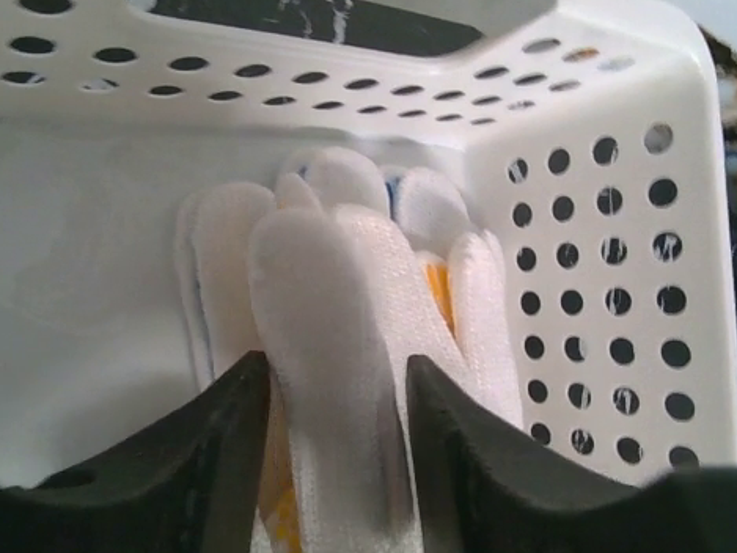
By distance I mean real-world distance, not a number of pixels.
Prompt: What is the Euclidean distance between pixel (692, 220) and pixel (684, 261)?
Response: Approximately 1.1 centimeters.

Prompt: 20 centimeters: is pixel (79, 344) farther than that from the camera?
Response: No.

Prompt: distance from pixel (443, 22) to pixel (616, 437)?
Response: Approximately 13.2 centimeters.

